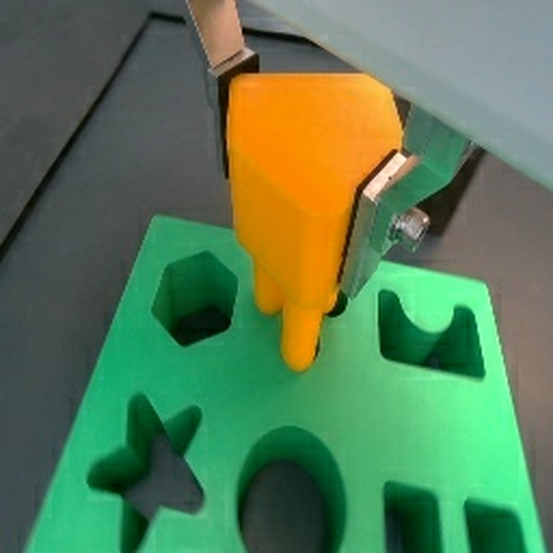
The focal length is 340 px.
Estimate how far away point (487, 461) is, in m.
0.17
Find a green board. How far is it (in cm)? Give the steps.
Location: (405, 413)
Endpoints: (89, 385), (506, 385)
Apparent size = 506 - 89 = 417 px
Real size ~ 22.8 cm
Depth = focal length * real size / apparent size = 340 * 22.8 / 417 = 18.6 cm
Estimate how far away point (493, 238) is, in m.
0.31
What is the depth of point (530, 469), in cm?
21.6
